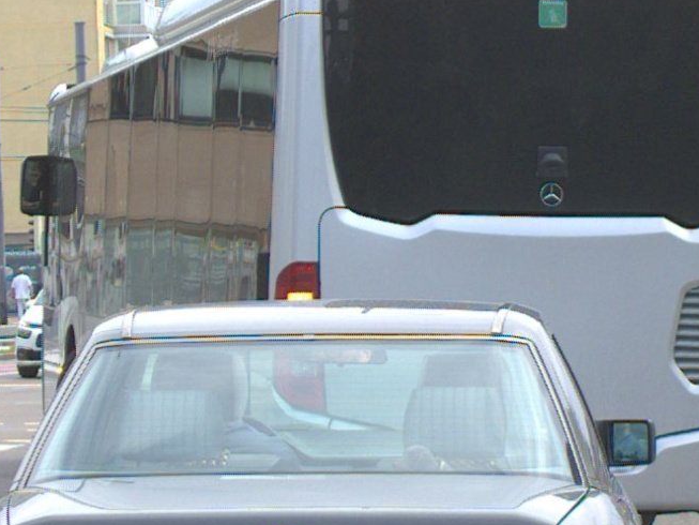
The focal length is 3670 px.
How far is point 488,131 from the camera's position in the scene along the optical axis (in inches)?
658

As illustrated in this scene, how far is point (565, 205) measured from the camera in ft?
55.1

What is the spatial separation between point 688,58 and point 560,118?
656mm

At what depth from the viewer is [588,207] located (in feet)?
54.9

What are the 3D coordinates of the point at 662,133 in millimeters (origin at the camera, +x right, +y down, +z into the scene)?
(1428, -586, 16845)

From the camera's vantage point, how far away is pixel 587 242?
16721mm

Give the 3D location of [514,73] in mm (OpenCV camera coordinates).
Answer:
(747, -853, 16728)

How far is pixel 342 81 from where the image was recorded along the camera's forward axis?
16623mm

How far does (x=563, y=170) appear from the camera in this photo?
1671 centimetres

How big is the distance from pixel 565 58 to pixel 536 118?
0.99 ft

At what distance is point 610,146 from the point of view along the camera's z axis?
16747 mm

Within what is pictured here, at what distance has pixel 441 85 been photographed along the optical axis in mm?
16685

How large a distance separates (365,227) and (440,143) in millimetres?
520

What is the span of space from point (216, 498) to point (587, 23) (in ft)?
28.2

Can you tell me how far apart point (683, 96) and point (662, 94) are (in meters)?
0.14

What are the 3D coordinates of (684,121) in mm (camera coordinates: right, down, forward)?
(1534, -640, 16838)

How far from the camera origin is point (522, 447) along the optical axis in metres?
8.93
